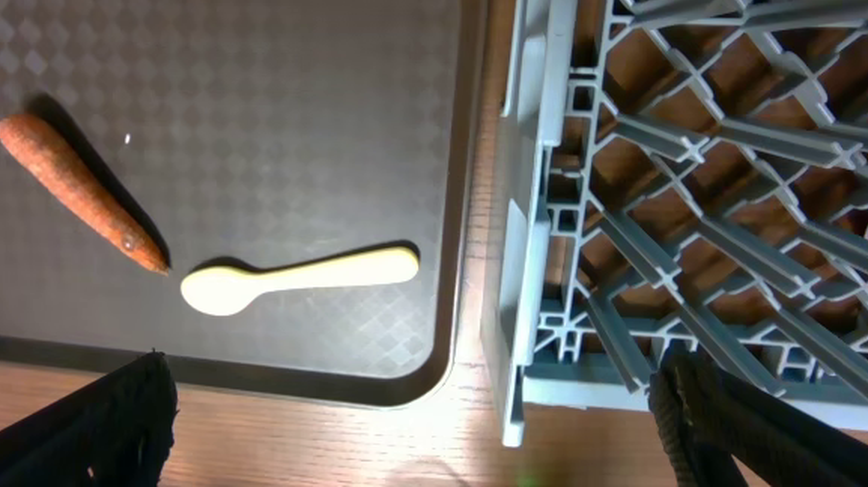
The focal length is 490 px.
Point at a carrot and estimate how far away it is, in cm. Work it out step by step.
Pixel: (33, 142)
Opposite edges: (70, 209), (97, 182)
Apparent span = √((97 − 70)² + (209 − 182)²) = 38 px
Real span ≈ 2.2 cm
Distance = focal length × real span / apparent span = 490 × 2.2 / 38 = 28.4 cm
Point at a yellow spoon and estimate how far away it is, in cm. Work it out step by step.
Pixel: (220, 289)
Opposite edges: (183, 295), (417, 269)
Apparent span = √((417 − 183)² + (295 − 269)²) = 235 px
Real span ≈ 15.8 cm
Distance = focal length × real span / apparent span = 490 × 15.8 / 235 = 32.9 cm
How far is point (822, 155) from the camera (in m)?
0.180
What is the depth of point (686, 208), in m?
0.275
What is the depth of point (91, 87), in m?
0.294
